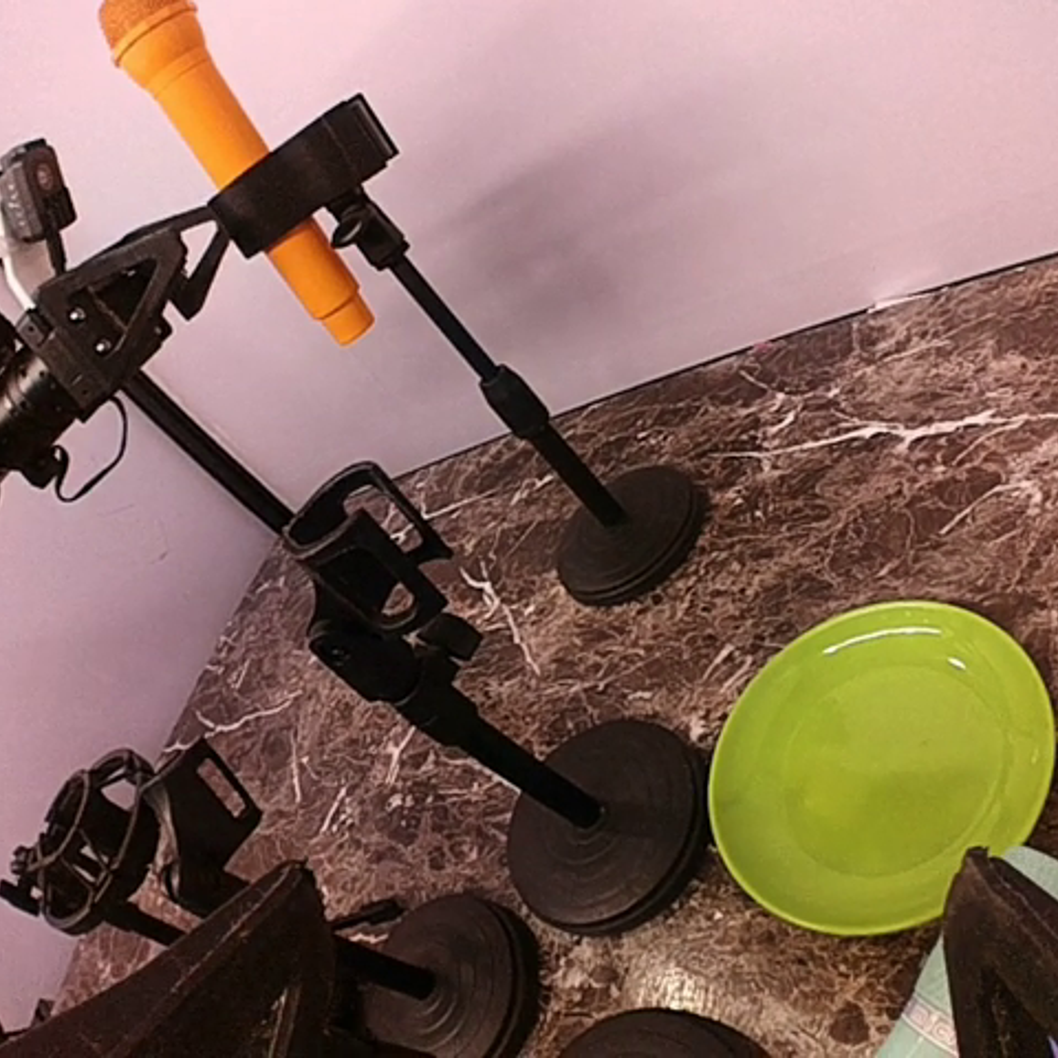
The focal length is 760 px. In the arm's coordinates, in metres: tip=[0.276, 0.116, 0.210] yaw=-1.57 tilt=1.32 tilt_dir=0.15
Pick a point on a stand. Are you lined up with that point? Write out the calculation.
Stand: at (609, 814)
Where the gripper would land, going straight down: (914, 1036)
Offset right in the image ≈ -0.127 m
Offset up in the image ≈ 0.128 m
Image right, in the arm's axes = (cos(yaw), sin(yaw)) = (cos(-1.57), sin(-1.57)) = (0.001, -1.000)
Image up, in the arm's axes = (-sin(yaw), cos(yaw)) = (1.000, 0.001)
Move = offset right × image right + offset up × image up = -0.127 × (0.001, -1.000) + 0.128 × (1.000, 0.001) = (0.128, 0.127) m
New position = tip + move = (0.276, 0.116) + (0.128, 0.127) = (0.404, 0.243) m
Distance to move = √(0.128² + 0.127²) = 0.180 m
Lined up (within 0.02 m)? 0.180 ≥ 0.02, so no
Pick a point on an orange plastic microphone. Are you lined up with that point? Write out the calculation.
Orange plastic microphone: at (155, 34)
Where the gripper would land, going straight down: (914, 1036)
Offset right in the image ≈ -0.139 m
Offset up in the image ≈ 0.308 m
Image right, in the arm's axes = (cos(yaw), sin(yaw)) = (cos(-1.57), sin(-1.57)) = (0.001, -1.000)
Image up, in the arm's axes = (-sin(yaw), cos(yaw)) = (1.000, 0.001)
Move = offset right × image right + offset up × image up = -0.139 × (0.001, -1.000) + 0.308 × (1.000, 0.001) = (0.308, 0.139) m
New position = tip + move = (0.276, 0.116) + (0.308, 0.139) = (0.584, 0.255) m
Distance to move = √(0.308² + 0.139²) = 0.338 m
Lined up (within 0.02 m)? 0.338 ≥ 0.02, so no
